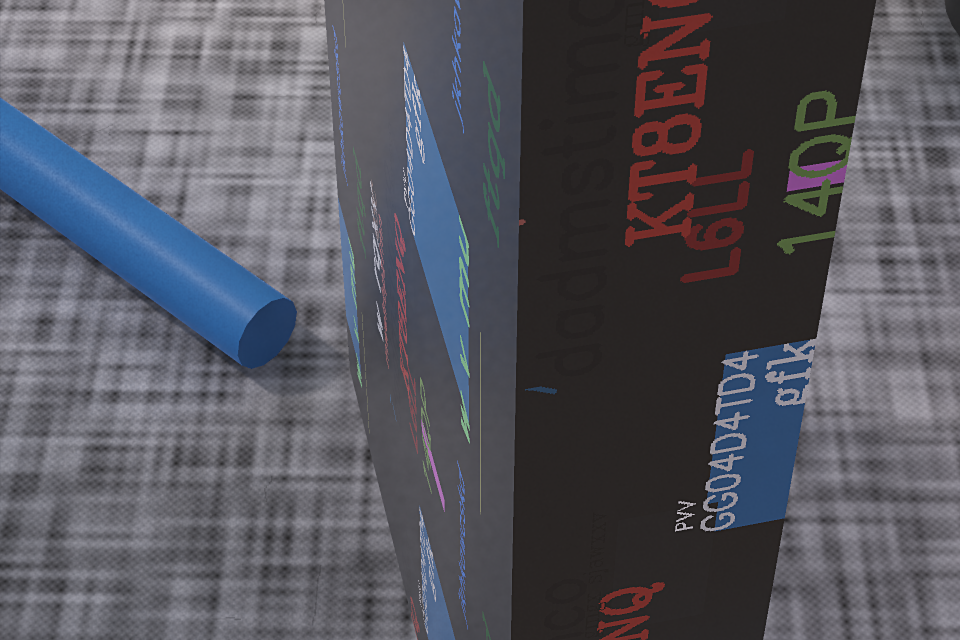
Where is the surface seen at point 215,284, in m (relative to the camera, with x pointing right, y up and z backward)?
(-0.081, 0.011, -0.626)

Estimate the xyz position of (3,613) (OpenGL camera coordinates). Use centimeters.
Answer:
(-13.3, -8.2, -57.3)

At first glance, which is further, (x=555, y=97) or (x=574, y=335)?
(x=574, y=335)

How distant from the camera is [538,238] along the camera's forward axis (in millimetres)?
313

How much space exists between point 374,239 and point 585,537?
15.4 cm

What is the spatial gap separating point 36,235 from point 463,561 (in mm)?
287

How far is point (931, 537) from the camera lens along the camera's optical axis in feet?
1.94

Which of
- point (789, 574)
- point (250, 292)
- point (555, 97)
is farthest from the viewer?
point (250, 292)

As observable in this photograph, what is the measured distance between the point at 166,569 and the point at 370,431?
0.232 feet

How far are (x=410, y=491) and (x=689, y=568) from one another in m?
0.15

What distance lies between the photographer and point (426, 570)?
0.52 meters

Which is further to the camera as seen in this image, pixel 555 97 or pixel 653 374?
pixel 653 374

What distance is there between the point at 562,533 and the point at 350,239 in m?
0.21

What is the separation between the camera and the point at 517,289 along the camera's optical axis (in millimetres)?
320

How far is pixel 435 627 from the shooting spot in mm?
516

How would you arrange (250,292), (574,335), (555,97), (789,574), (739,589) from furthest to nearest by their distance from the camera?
(250,292)
(789,574)
(739,589)
(574,335)
(555,97)

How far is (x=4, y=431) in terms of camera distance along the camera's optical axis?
61.9 centimetres

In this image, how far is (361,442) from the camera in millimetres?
616

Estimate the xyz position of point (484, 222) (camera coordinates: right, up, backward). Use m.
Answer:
(0.001, 0.016, -0.340)

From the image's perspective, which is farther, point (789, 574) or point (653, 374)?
point (789, 574)

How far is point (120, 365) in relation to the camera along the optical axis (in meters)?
0.64

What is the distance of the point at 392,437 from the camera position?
1.780 feet

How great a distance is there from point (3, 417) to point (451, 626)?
20.1 centimetres
